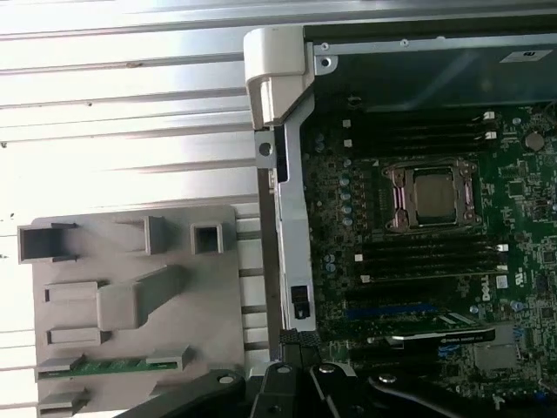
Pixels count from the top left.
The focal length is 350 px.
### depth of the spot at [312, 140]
36cm

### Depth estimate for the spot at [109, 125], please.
38cm

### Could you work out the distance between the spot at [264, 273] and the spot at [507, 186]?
27cm

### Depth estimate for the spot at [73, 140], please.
37cm

